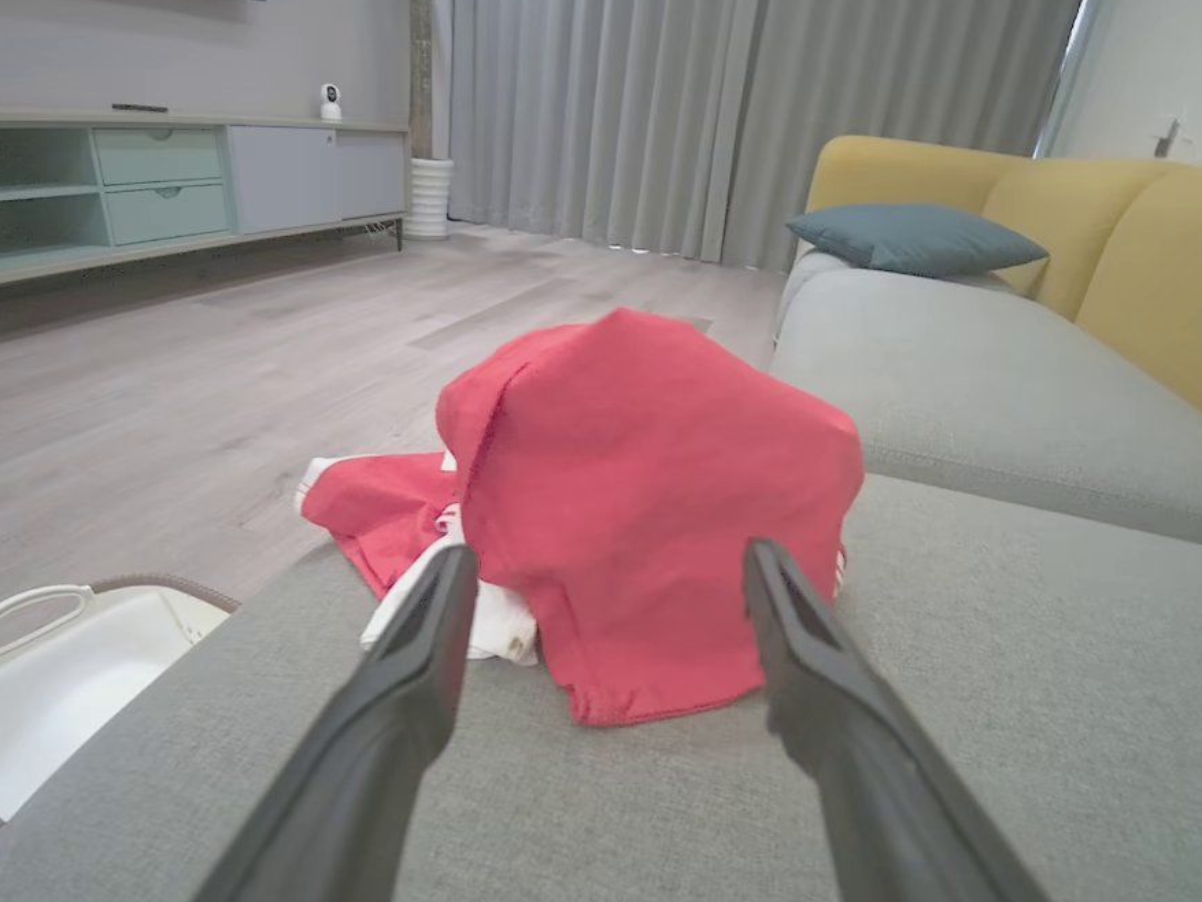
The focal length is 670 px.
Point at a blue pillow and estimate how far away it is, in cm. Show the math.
Pixel: (925, 240)
Edge pixels: (805, 240), (1031, 240)
Size in the image = 1031 - 805 = 226 px
Real size ≈ 54.0 cm
Distance = focal length * real size / size in the image = 670 * 54.0 / 226 = 160.1 cm
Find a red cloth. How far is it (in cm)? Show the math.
Pixel: (644, 457)
Edge pixels: (529, 607), (704, 338)
Size in the image = sqrt((704 - 529)^2 + (607 - 338)^2) = 321 px
Real size ≈ 13.0 cm
Distance = focal length * real size / size in the image = 670 * 13.0 / 321 = 27.1 cm
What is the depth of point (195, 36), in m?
2.141
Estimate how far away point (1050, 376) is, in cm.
82.4
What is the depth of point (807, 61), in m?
3.162
